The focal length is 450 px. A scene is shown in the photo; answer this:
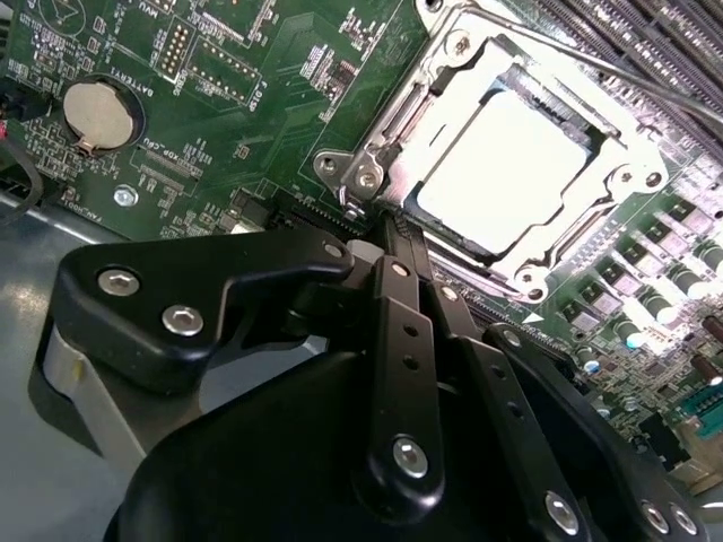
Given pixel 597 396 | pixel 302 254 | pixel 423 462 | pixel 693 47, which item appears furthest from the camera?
pixel 597 396

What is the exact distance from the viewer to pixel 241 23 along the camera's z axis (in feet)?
0.416

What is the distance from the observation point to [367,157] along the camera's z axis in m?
0.142

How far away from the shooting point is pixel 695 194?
0.508 ft

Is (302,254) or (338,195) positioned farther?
(338,195)

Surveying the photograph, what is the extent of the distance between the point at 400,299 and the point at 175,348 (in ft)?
0.174

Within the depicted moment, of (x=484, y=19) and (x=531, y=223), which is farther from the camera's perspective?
(x=531, y=223)

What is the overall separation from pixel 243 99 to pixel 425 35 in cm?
5.8

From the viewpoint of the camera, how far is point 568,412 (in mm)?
100

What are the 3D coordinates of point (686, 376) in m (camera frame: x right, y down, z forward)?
(0.148, 0.050, 0.201)

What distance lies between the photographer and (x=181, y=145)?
0.145m

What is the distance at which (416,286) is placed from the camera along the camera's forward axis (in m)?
0.115

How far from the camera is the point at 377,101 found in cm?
13.8

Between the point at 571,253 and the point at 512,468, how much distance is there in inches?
4.35

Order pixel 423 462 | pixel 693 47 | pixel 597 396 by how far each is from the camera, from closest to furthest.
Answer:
pixel 423 462
pixel 693 47
pixel 597 396

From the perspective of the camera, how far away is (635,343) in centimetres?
17.9

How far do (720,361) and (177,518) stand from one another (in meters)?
0.229

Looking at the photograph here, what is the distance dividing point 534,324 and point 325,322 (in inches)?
4.29

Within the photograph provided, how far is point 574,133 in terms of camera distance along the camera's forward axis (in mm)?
139

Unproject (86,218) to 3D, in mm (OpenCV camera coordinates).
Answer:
(-97, -17, 158)

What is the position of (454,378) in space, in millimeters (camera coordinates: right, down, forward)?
(21, 24, 98)

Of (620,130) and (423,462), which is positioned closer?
(423,462)

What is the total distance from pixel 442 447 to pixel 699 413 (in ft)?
0.657
